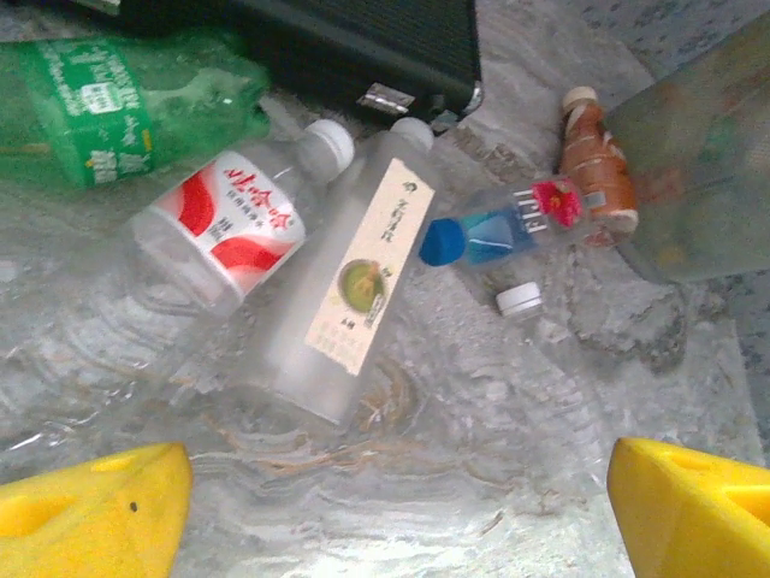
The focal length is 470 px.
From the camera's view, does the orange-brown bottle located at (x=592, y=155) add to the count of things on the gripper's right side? yes
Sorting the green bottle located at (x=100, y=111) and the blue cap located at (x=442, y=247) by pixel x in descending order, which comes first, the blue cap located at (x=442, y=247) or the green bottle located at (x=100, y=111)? the blue cap
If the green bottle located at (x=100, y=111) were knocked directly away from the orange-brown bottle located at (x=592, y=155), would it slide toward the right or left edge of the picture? left
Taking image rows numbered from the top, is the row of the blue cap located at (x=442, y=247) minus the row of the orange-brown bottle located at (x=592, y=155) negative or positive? positive
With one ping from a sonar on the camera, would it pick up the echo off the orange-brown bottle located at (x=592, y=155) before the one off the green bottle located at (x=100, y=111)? no
